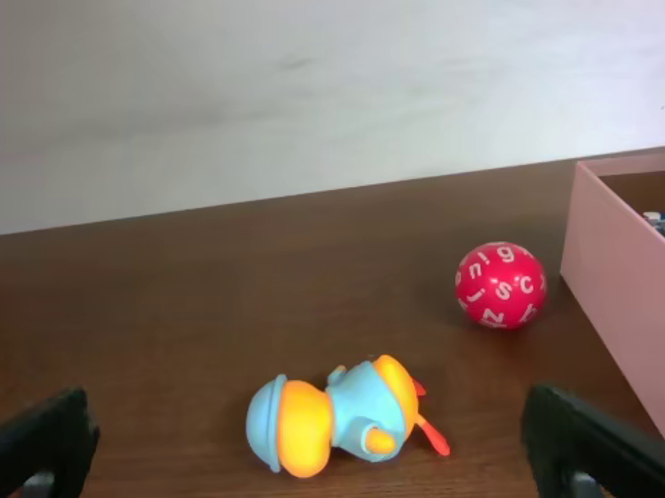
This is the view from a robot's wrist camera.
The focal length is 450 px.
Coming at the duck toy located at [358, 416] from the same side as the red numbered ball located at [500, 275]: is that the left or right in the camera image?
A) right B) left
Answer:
A
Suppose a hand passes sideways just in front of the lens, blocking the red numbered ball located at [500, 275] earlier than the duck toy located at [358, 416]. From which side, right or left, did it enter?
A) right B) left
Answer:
A
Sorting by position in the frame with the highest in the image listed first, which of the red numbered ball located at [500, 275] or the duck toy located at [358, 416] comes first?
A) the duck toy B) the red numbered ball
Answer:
B
